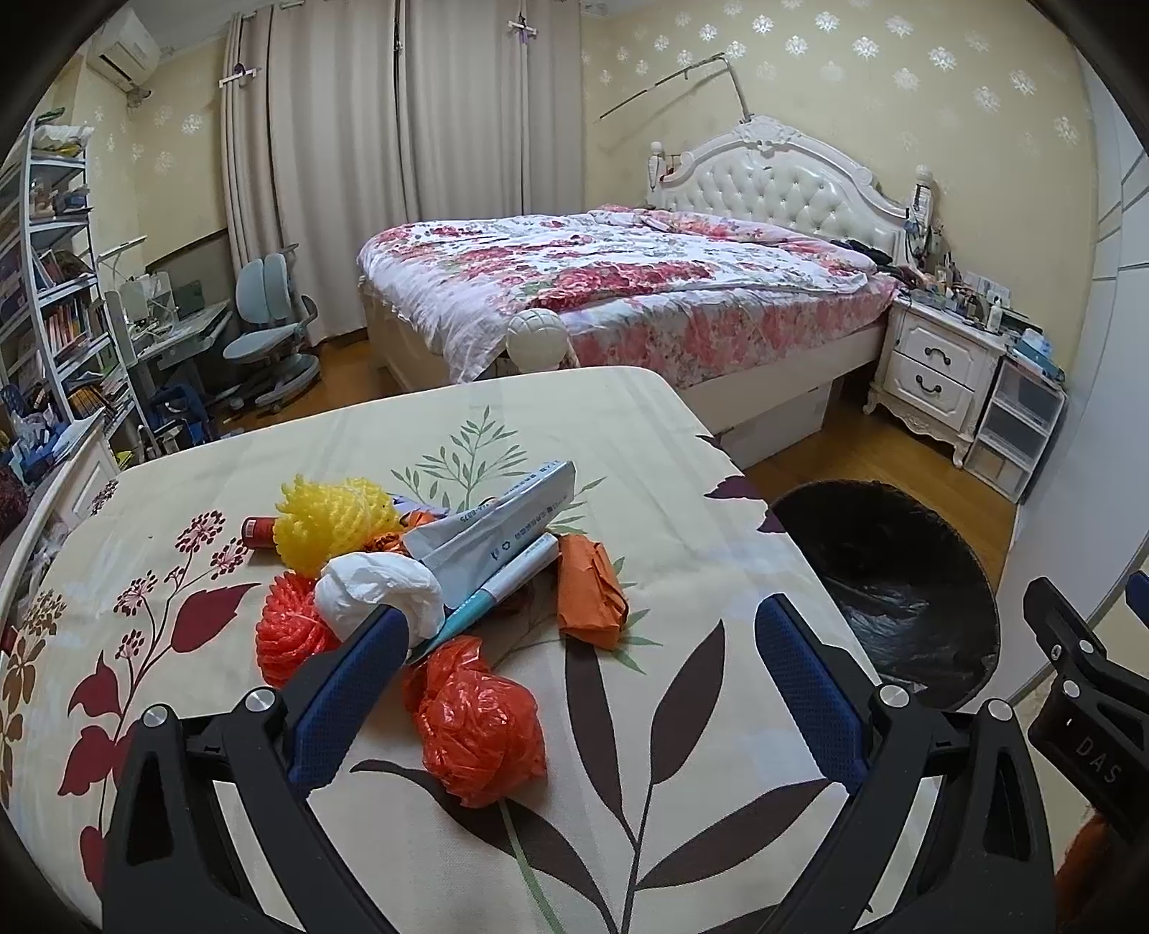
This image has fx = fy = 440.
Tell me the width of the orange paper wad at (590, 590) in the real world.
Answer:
32 mm
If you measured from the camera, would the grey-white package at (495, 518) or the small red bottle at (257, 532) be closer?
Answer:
the grey-white package
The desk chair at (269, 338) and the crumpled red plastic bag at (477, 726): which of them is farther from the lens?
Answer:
the desk chair
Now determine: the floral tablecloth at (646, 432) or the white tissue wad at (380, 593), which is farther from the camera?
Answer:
the floral tablecloth
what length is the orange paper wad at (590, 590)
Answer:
52 mm
